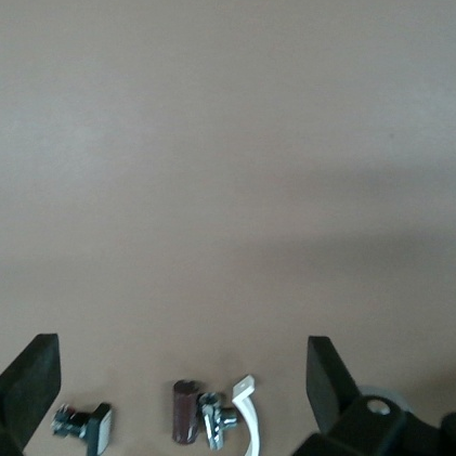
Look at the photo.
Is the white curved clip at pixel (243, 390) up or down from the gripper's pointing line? down
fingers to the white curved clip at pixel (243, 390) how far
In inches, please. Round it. 13
